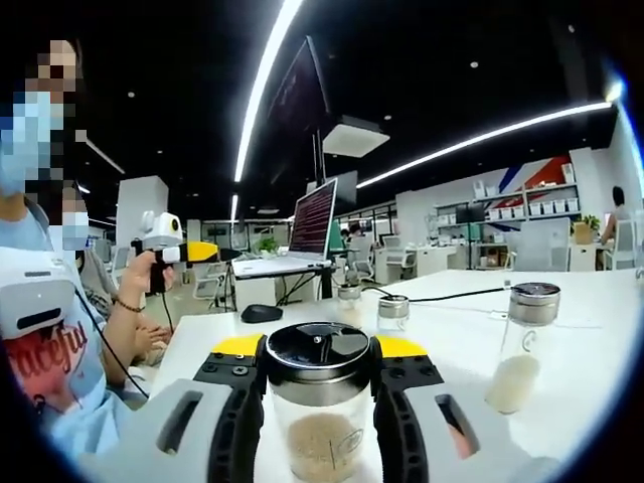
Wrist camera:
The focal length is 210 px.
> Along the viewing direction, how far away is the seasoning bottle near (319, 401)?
0.07 m
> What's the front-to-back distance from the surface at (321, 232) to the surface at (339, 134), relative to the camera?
2.17 m
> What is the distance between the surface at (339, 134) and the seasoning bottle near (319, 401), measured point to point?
3.17 m
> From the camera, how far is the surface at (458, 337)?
0.28 m
